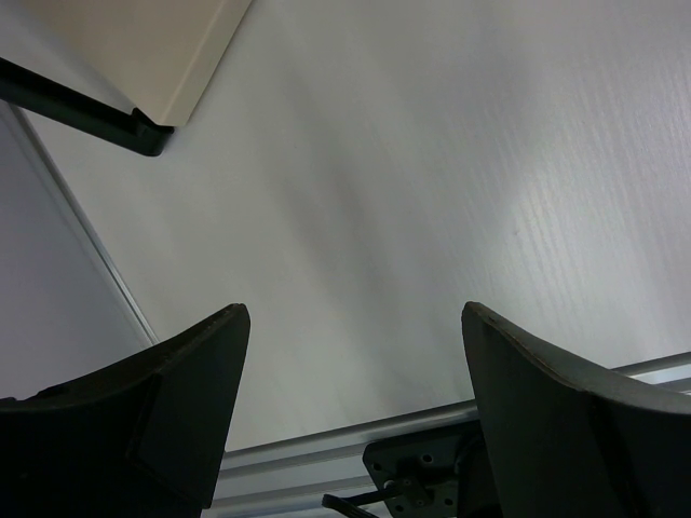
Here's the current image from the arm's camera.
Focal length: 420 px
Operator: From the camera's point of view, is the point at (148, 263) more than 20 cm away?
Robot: yes
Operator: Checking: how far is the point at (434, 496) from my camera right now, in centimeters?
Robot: Roughly 31.4 cm.
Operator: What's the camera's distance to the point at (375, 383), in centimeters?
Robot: 30.2 cm, roughly.
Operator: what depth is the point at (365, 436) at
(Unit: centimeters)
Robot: The camera is 32.1 cm from the point at (365, 436).
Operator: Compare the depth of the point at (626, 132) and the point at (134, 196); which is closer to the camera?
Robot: The point at (626, 132).
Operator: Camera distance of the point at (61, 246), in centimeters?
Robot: Approximately 37.0 cm.
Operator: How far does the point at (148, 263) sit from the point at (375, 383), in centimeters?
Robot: Around 19.4 cm, point to point.
